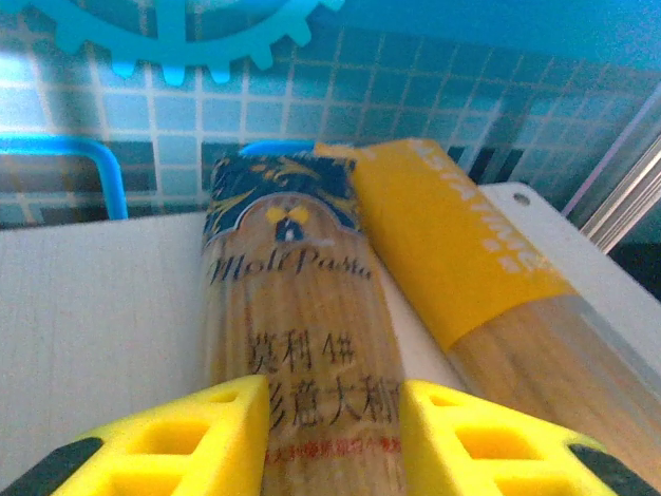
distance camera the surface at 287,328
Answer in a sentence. The z-distance from the camera to the surface at 287,328 is 13.8 centimetres.
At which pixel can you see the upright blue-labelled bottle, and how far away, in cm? I don't see any upright blue-labelled bottle in this image.
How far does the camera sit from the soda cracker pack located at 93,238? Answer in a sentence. I can't answer that: there isn't a soda cracker pack in the photo.
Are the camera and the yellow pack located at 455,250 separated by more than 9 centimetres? yes
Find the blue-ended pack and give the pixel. 297,313
